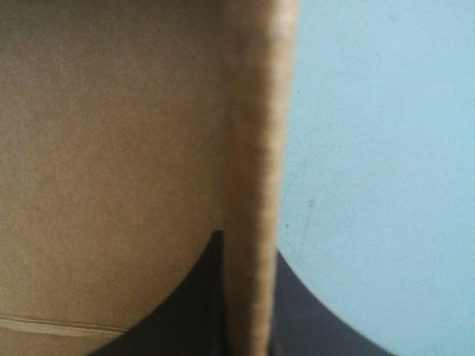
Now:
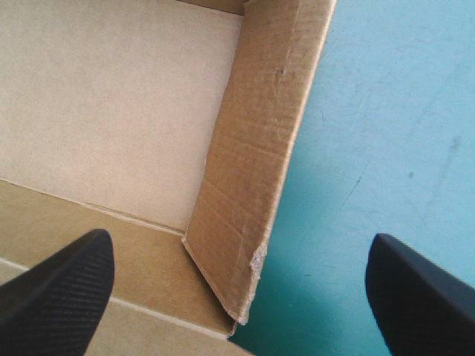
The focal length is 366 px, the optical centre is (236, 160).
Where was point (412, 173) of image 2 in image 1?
[287, 224]
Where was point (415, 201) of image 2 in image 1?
[293, 240]
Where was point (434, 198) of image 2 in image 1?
[304, 237]
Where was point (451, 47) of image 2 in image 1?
[300, 146]
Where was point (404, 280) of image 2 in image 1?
on the gripper
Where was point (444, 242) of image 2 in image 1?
[315, 266]
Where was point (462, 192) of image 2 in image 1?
[321, 232]
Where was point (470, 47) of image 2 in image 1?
[310, 145]
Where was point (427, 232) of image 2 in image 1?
[303, 261]
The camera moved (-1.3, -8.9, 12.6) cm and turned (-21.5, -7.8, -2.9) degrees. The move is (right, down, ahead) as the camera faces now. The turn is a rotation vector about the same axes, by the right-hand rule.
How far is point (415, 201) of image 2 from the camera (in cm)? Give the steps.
Same point in image 1: (293, 240)
Lens distortion: small
With the camera's turn undone = (293, 240) rotated by (21.5, 7.8, 2.9) degrees = (344, 105)
Parallax in y = 105 - 201 = -96 px
Pixels from centre = 105 - 160 = -55 px
Depth = (focal length * move down - pixels from centre * move ahead) / parallax = (366 * (-8.9) - (-55) * 12.6) / (-96) = (-3257.4 - (-693)) / (-96) = -2564.4 / (-96) = 26.7 cm
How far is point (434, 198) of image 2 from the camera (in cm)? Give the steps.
Same point in image 1: (304, 237)
Lens distortion: small
With the camera's turn undone = (304, 237) rotated by (21.5, 7.8, 2.9) degrees = (356, 103)
Parallax in y = 103 - 198 = -95 px
Pixels from centre = 103 - 160 = -57 px
Depth = (focal length * move down - pixels from centre * move ahead) / parallax = (366 * (-8.9) - (-57) * 12.6) / (-95) = (-3257.4 - (-718.2)) / (-95) = -2539.2 / (-95) = 26.7 cm
